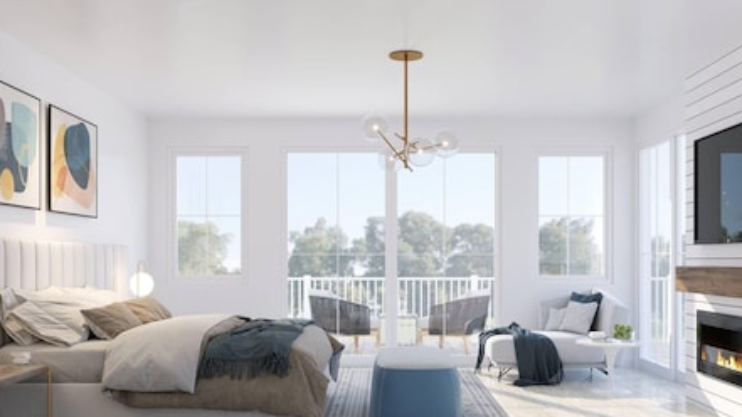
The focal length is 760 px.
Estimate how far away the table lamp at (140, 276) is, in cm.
671.9
